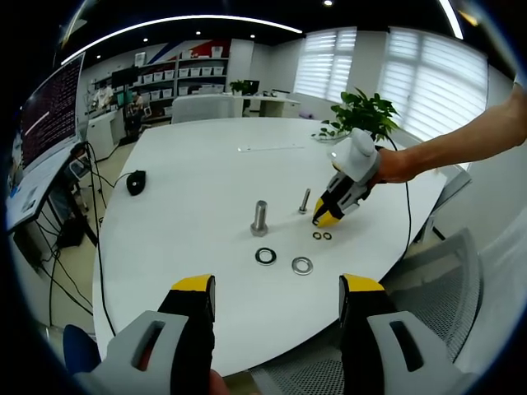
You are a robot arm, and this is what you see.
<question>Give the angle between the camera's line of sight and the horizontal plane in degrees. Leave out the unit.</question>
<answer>37</answer>
